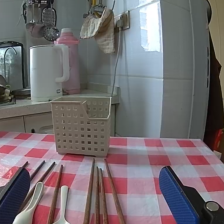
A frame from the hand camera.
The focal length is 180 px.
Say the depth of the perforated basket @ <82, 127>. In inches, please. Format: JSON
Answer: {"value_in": 17.7}
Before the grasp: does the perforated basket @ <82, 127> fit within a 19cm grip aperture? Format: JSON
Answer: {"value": true}
